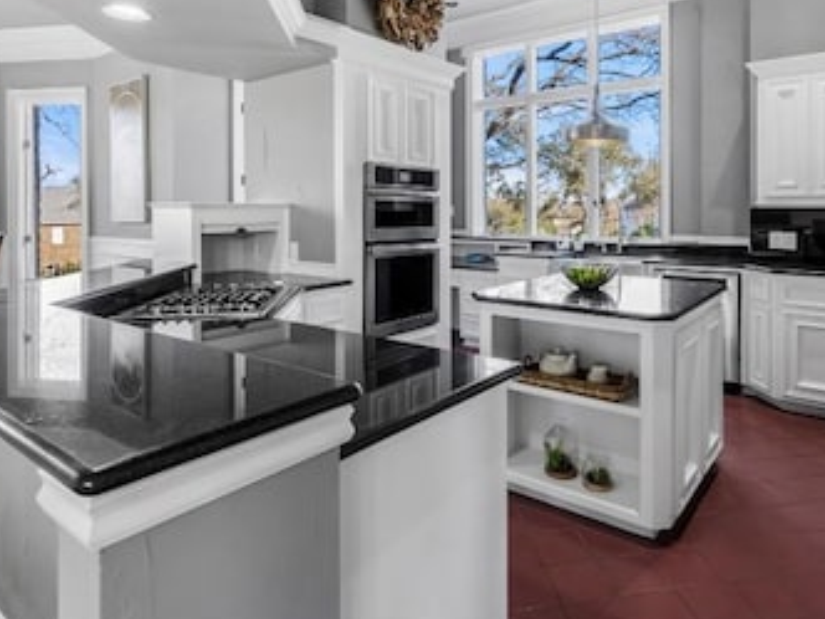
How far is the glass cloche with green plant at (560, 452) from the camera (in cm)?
274.2
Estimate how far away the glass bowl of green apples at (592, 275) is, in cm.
292.6
